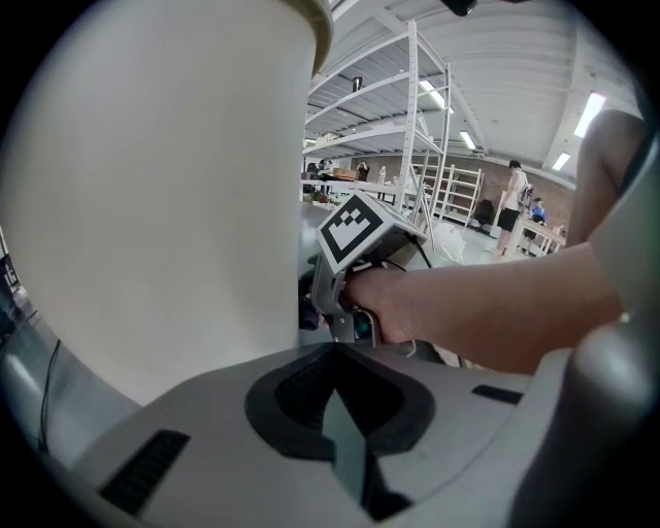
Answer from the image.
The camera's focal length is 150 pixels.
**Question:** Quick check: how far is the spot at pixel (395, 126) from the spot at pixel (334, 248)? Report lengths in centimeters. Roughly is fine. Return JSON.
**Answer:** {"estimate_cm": 119}

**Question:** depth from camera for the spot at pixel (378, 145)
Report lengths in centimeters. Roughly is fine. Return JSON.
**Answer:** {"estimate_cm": 124}

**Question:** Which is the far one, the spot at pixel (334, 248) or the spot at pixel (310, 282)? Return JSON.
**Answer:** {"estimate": "spot at pixel (310, 282)"}

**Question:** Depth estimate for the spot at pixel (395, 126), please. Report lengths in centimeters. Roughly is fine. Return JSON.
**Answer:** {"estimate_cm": 78}

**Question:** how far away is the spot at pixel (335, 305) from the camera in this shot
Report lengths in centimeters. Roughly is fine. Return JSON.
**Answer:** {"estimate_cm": 13}

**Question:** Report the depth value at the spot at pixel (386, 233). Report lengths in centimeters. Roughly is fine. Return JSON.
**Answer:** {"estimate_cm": 11}

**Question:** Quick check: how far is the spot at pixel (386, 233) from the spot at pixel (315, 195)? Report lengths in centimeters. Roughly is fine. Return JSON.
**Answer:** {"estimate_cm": 257}

